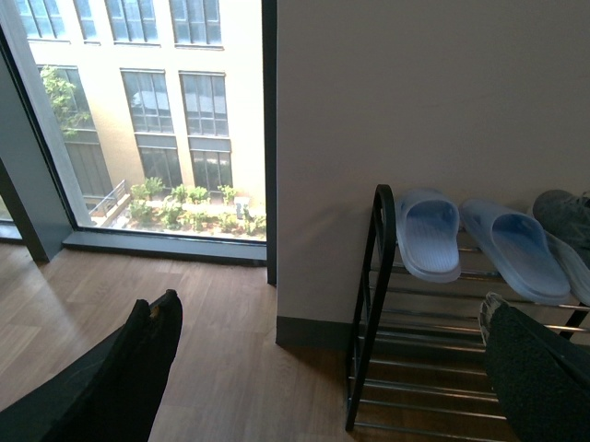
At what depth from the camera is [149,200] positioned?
129.2 centimetres

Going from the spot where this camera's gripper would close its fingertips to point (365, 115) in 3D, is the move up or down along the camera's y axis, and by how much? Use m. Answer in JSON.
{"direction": "up", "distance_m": 0.199}

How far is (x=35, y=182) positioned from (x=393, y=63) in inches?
48.19

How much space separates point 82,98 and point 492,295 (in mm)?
1299

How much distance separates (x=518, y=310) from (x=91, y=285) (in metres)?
1.312

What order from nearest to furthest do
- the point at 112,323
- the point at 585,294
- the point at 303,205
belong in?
1. the point at 585,294
2. the point at 303,205
3. the point at 112,323

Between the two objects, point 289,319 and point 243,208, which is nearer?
point 289,319

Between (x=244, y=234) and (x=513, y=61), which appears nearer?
(x=513, y=61)

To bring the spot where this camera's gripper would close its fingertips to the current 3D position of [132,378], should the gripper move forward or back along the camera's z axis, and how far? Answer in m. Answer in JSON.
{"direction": "back", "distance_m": 0.028}

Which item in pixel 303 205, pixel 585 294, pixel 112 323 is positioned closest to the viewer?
pixel 585 294

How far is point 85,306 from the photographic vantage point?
1.106 metres

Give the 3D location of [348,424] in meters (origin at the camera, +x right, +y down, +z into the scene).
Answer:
(0.109, 0.407, 0.749)

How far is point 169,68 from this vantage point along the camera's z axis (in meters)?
1.004

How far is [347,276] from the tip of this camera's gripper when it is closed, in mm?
680

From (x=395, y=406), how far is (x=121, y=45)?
1.144 meters

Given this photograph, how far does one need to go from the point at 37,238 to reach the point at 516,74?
4.696 feet

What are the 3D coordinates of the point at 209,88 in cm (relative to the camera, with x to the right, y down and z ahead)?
(-23.6, -38.2, 101.8)

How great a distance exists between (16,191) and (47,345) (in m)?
0.510

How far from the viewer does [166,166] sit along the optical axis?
1.201 meters

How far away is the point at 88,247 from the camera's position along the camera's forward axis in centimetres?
130.2

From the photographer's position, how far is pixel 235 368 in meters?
0.916

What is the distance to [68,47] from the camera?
1026mm

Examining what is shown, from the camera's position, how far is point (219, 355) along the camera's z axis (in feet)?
3.107

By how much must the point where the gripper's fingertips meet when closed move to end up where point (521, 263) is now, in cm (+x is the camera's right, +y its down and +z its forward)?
(30.6, 3.1, 40.6)

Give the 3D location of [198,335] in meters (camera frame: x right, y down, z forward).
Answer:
(-0.262, 0.298, 1.000)

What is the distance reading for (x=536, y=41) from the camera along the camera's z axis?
1.659 feet

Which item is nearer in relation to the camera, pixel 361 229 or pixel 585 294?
pixel 585 294
